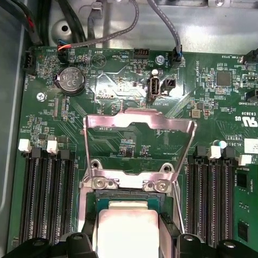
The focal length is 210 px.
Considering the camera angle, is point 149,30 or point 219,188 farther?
point 149,30

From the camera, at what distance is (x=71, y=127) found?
0.166 meters

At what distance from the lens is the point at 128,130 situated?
16.8 centimetres

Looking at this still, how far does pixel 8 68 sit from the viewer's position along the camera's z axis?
0.490 ft

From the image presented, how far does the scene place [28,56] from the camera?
16.3 cm

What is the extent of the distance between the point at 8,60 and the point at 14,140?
2.39 inches

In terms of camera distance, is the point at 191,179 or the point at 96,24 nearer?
the point at 191,179

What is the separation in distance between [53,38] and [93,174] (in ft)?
0.426

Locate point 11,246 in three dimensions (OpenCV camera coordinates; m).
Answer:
(-0.088, 0.088, 0.150)

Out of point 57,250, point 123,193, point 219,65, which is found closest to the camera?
point 57,250

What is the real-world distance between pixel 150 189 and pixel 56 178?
0.232 feet

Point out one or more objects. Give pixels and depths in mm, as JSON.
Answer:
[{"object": "cpu cover", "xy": [97, 121], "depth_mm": 115}]

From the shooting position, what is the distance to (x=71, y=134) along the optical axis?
0.542ft

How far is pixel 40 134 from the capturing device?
0.163 meters

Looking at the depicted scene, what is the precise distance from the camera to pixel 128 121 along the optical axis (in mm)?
114

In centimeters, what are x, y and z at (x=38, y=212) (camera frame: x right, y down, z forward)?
(-6.8, 6.3, 15.4)

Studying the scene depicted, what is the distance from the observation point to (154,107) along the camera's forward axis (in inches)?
6.69

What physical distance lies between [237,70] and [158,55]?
0.065 meters
